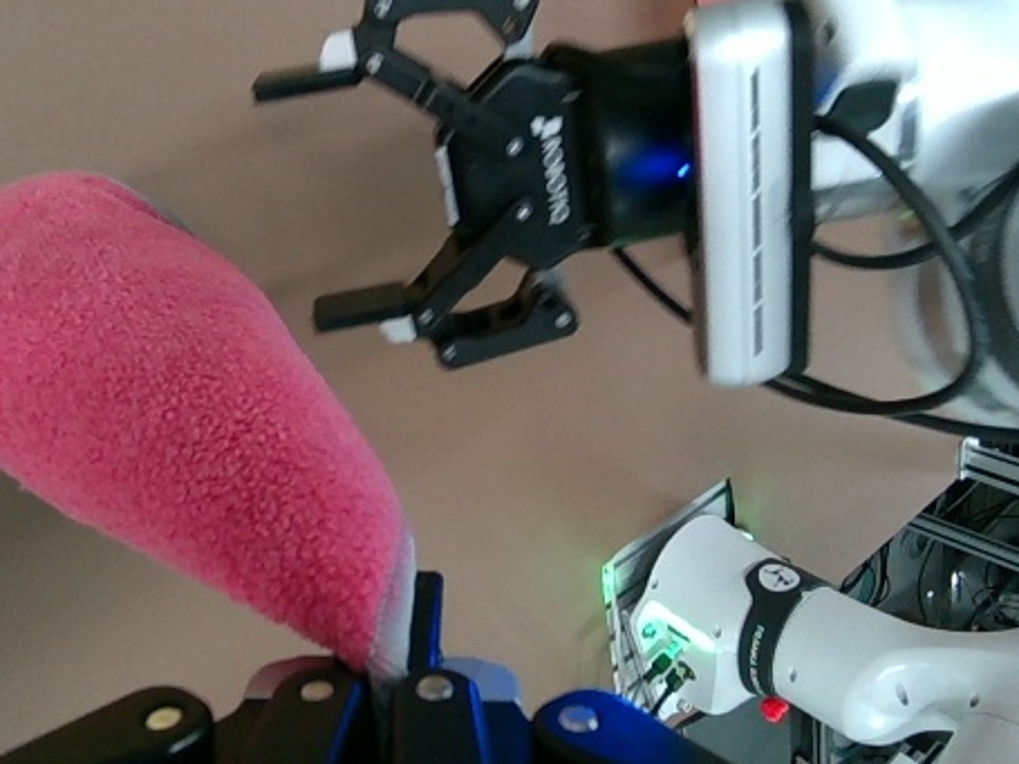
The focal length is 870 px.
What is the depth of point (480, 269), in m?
0.334
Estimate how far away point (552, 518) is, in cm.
78.6
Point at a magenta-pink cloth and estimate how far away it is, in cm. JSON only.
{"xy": [57, 328], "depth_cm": 14.7}
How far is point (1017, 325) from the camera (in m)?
0.269
